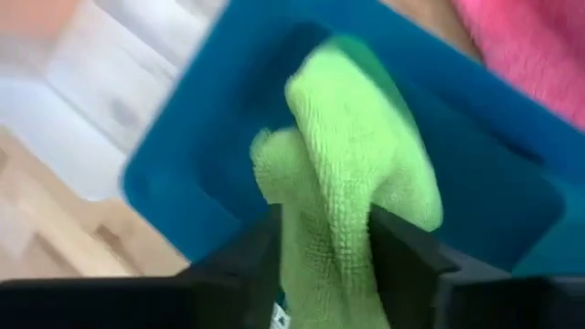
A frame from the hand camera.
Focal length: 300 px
Distance of the lime green towel located at <347, 156> from the lens (centimetres)? Leave out the unit.
Answer:
9.9
Need the camera-distance difference: the teal bin located at <183, 156> minus the point at <294, 142>. Use centimetres. Leave out the unit.
Answer:
12.5
Tell me which of the point at <381, 136> and the point at <249, 162> sits nearer to the lens.
Answer:
point at <381, 136>
Give the 3D distance separating the point at <249, 162> and the teal bin located at <183, 156>. Use centimetres. Leave out the unit.
Answer:
5.2
Is the point at <190, 153> less than 10 centimetres out from the lens?
Answer:
no
The point at <434, 270> or the point at <403, 57>: which one is farther away from the camera?
Answer:
point at <403, 57>
From the lime green towel located at <347, 156>, how far is the point at <526, 16> (centimetres)? Leave out the unit.
Answer:
17.1
how far the point at <381, 136> from the point at <434, 270>
Use centimetres. Leave out the unit.
Answer:
6.0
